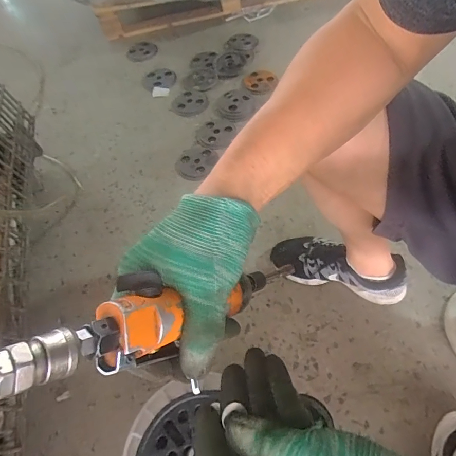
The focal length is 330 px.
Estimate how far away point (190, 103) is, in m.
1.102
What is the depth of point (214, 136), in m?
1.015
